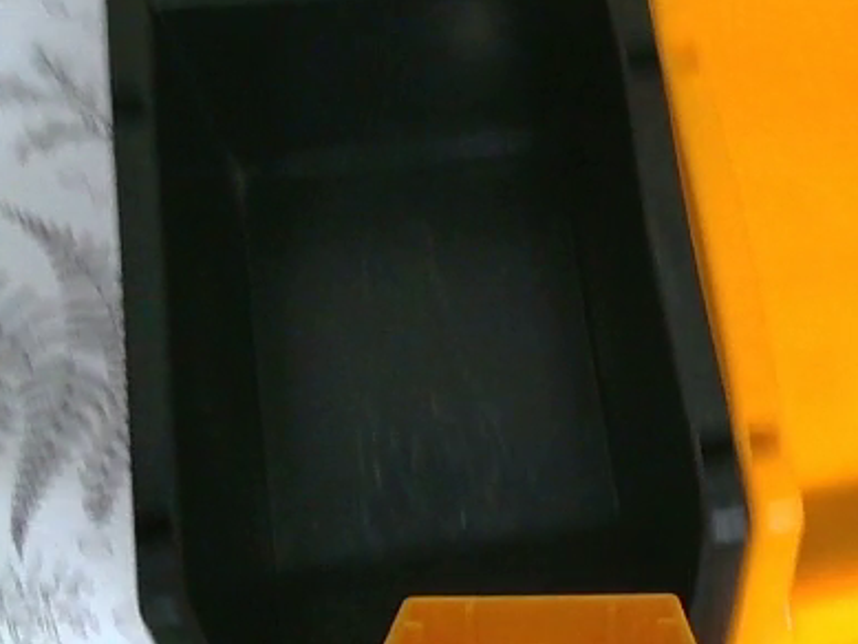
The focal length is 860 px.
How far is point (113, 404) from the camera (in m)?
0.245
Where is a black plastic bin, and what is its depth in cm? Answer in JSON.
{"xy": [422, 369], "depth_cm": 25.1}
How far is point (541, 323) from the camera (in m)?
0.256
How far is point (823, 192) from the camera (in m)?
0.271
